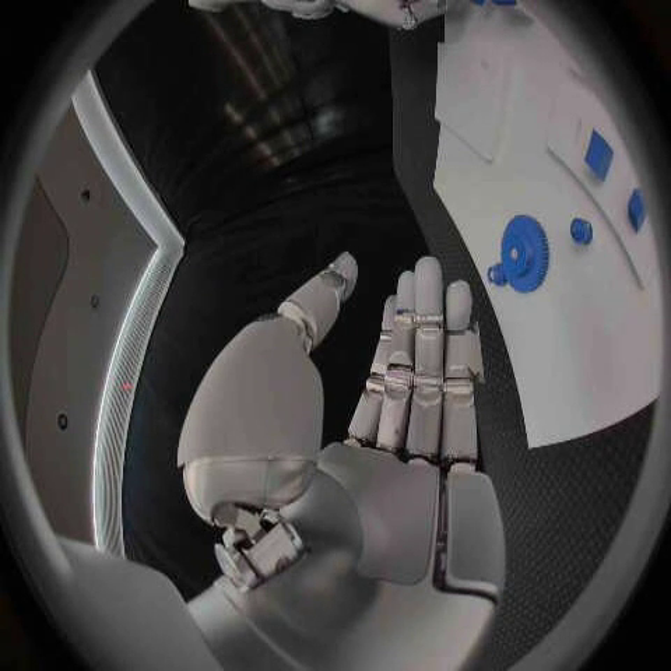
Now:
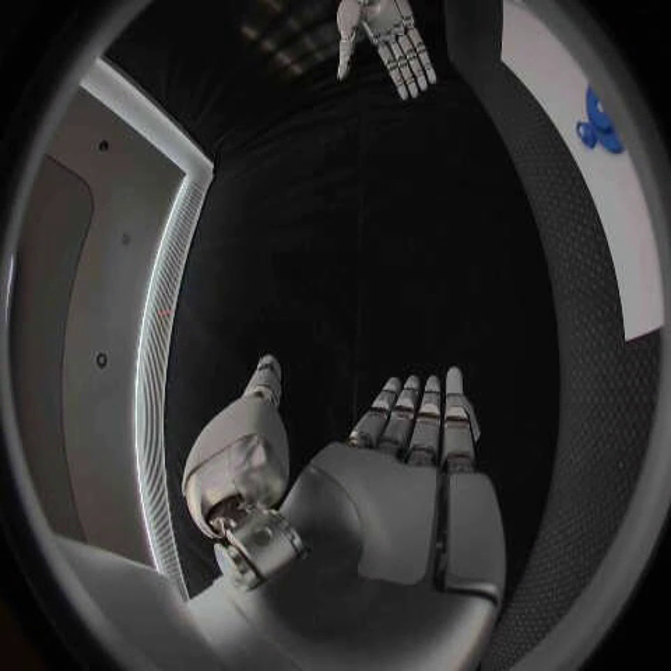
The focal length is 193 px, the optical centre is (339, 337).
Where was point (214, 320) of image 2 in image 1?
[176, 405]
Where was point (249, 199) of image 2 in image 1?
[215, 287]
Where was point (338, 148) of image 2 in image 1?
[299, 248]
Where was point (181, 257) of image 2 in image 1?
[145, 331]
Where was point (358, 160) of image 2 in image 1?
[316, 261]
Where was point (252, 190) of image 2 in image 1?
[218, 279]
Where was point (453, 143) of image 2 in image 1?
[401, 241]
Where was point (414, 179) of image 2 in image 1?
[365, 281]
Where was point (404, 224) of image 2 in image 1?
[356, 325]
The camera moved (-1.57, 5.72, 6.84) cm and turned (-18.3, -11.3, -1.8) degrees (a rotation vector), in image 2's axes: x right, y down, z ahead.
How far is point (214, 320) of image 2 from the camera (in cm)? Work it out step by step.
In image 1: (176, 405)
Lens distortion: too large to triangulate
Depth ≈ 97.8 cm
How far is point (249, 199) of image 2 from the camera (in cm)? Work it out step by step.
In image 1: (215, 287)
Lens distortion: too large to triangulate
Depth ≈ 97.5 cm
